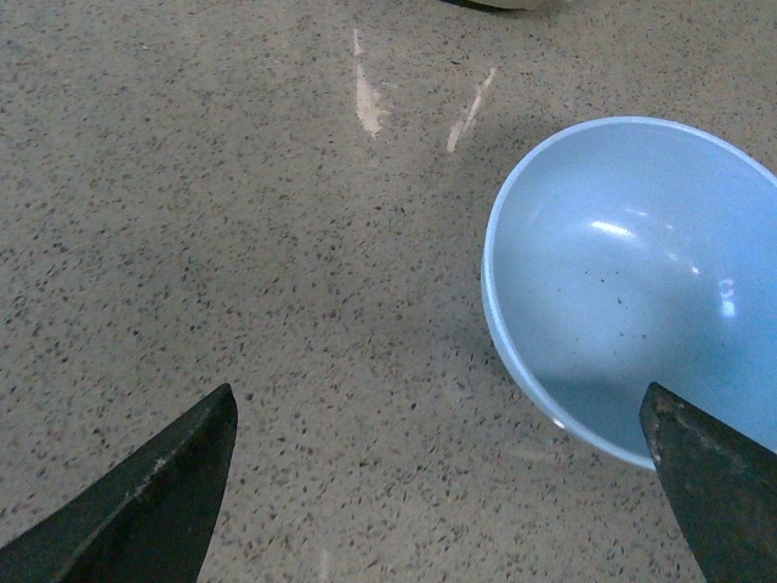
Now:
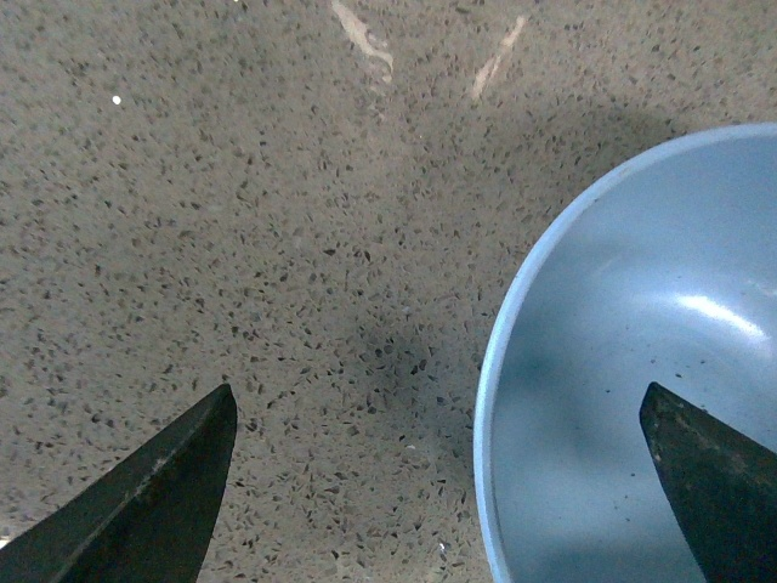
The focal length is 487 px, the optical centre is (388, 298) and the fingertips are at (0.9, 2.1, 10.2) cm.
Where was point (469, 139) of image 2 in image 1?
[463, 140]
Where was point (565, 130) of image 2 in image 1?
[524, 136]
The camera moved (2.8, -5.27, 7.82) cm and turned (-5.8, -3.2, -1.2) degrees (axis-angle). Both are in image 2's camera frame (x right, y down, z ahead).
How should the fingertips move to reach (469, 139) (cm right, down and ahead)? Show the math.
Match in image 1: (463, 140)
Lens distortion: small
Without the rotation = (463, 140) rotated by (5.8, 3.2, 1.2) degrees = (499, 83)
Shift in y = 83 − 139 = -56 px
Pixels from centre = 83 − 298 = -215 px
Depth = (focal length × move down − pixels from centre × move ahead) / shift = (487 × (-5.27) − (-215) × 7.82) / (-56) = (-2566.49 − (-1681.3)) / (-56) = -885.19 / (-56) = 15.8 cm
Right of the camera = (x − centre x) × depth / focal length = (469 − 388) × 15.8 / 487 = 2.6 cm
Down from the camera = (y − centre y) × depth / focal length = (139 − 298) × 15.8 / 487 = -5.2 cm
Offset = (right, down, depth) − fingertips = (2.6, -5.2, 15.8) − (0.9, 2.1, 10.2) = (1.7, -7.3, 5.6) cm
Would closing now pinch that exact spot? no
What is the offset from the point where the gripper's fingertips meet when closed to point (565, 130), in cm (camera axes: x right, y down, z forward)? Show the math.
Match in image 1: (524, 136)
Lens distortion: small
Without the rotation = (524, 136) rotated by (5.8, 3.2, 1.2) degrees = (564, 79)
Shift in y = 79 − 130 = -51 px
Pixels from centre = 79 − 298 = -219 px
Depth = (focal length × move down − pixels from centre × move ahead) / shift = (487 × (-5.27) − (-219) × 7.82) / (-51) = (-2566.49 − (-1712.58)) / (-51) = -853.91 / (-51) = 16.7 cm
Right of the camera = (x − centre x) × depth / focal length = (565 − 388) × 16.7 / 487 = 6.1 cm
Down from the camera = (y − centre y) × depth / focal length = (130 − 298) × 16.7 / 487 = -5.8 cm
Offset = (right, down, depth) − fingertips = (6.1, -5.8, 16.7) − (0.9, 2.1, 10.2) = (5.2, -7.9, 6.5) cm
Would closing now pinch that exact spot? no
